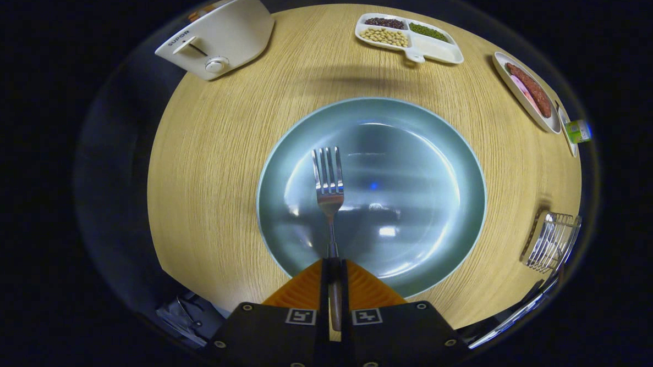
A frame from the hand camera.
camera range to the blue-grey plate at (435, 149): 14.7 centimeters
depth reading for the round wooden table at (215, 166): 20.0 centimeters
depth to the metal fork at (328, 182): 16.2 centimeters
